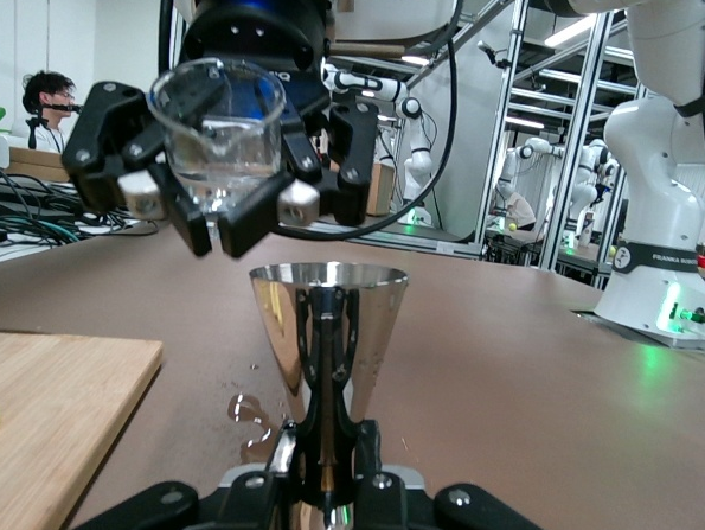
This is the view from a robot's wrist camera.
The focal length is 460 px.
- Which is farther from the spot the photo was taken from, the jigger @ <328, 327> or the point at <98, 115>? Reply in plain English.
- Seen from the camera, of the jigger @ <328, 327> and the point at <98, 115> the further one is the point at <98, 115>.
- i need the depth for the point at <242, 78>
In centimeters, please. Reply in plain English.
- Measured from the camera, the point at <242, 78> is 18.9 centimeters away.
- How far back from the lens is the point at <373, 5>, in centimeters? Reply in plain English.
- Seen from the camera, the point at <373, 5> lies at a depth of 26.8 centimeters.
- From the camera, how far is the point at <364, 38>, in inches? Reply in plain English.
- The estimated depth of the point at <364, 38> from the camera is 11.2 inches.
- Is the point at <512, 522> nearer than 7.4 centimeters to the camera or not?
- no
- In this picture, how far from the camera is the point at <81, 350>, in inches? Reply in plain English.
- Seen from the camera, the point at <81, 350> lies at a depth of 13.6 inches.
